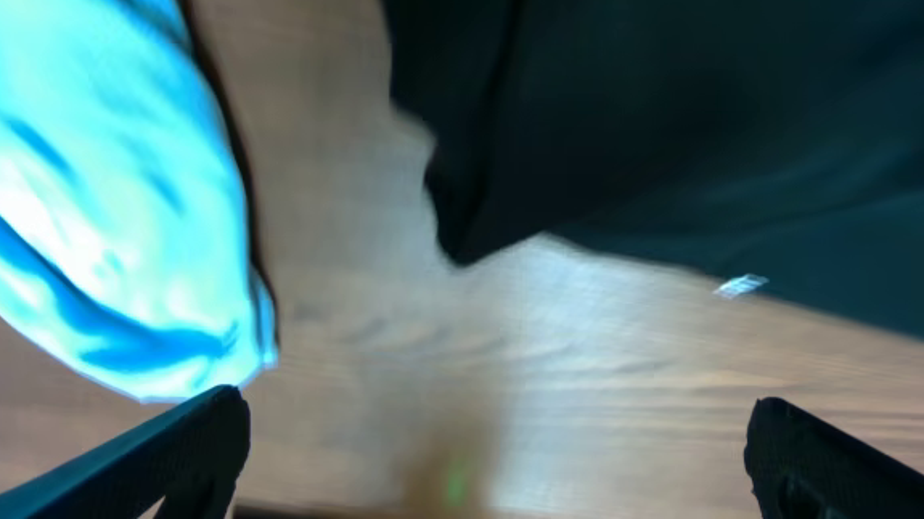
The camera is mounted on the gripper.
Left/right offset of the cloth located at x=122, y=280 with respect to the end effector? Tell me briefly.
It's 6 in to the left.

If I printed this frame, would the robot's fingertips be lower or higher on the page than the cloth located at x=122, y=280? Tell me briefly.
In the frame, the robot's fingertips appear lower than the cloth located at x=122, y=280.

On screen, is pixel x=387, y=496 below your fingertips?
Yes.

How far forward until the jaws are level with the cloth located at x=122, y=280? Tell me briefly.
5 in along the approach axis.

